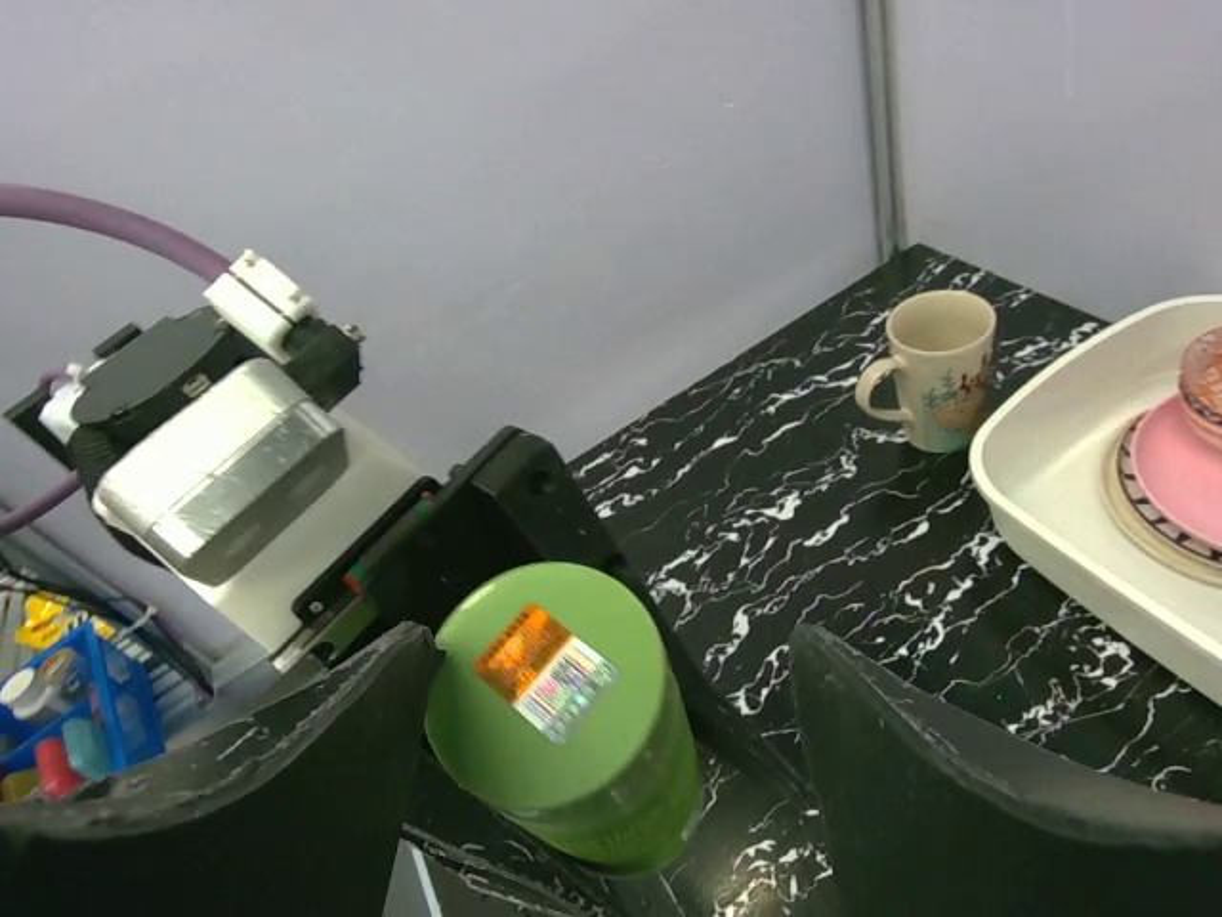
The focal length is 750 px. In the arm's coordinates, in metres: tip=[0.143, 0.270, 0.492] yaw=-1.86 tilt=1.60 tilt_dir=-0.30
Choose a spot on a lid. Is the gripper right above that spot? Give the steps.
Lid: at (548, 686)
Going straight down, the gripper lands at: (613, 570)
Error right in the picture ≈ -0.013 m
Error up in the picture ≈ -0.023 m
Picture right, in the arm's axes = (cos(yaw), sin(yaw)) = (cos(-1.86), sin(-1.86)) = (-0.285, -0.958)
Picture up, in the arm's axes = (-sin(yaw), cos(yaw)) = (0.958, -0.285)
Move = error right × picture right + error up × picture up = -0.013 × (-0.285, -0.958) + (-0.023) × (0.958, -0.285) = (-0.018, 0.019) m
New position = tip + move = (0.143, 0.270) + (-0.018, 0.019) = (0.125, 0.289) m
Distance to move = √((-0.018)² + 0.019²) = 0.026 m
Lined up (within 0.02 m)? 0.026 ≥ 0.02, so no
